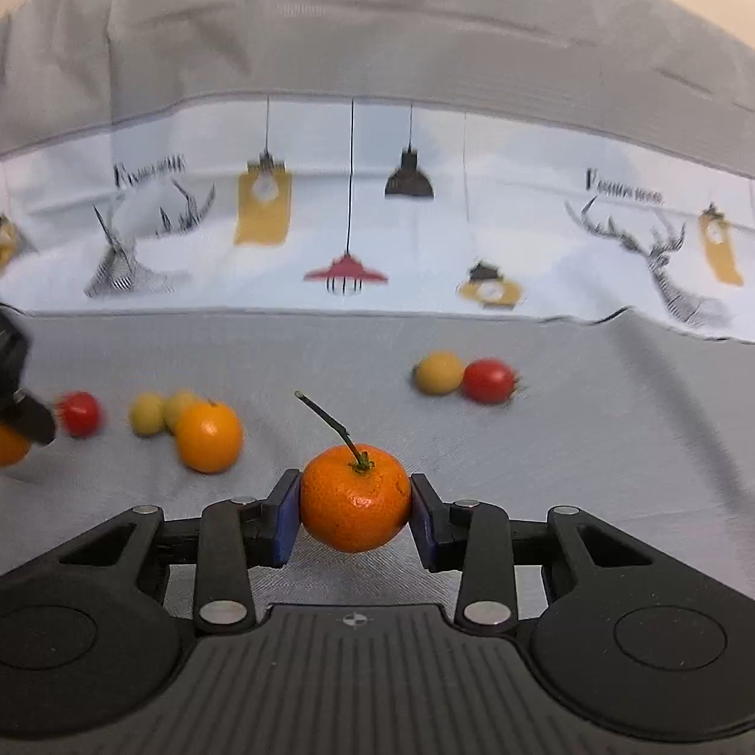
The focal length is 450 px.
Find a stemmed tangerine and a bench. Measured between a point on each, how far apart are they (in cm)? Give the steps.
Stemmed tangerine: at (355, 498), depth ≈ 12.2 cm
Bench: at (601, 456), depth ≈ 24.1 cm
Difference in the image plane ≈ 14.9 cm
Depth difference = 24.1 − 12.2 = 11.9 cm
Total distance = √(difference in the image plane² + depth difference²) = √(14.9² + 11.9²) = 19.1 cm
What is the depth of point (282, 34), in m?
0.391
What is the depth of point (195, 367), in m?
0.314
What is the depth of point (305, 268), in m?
0.430
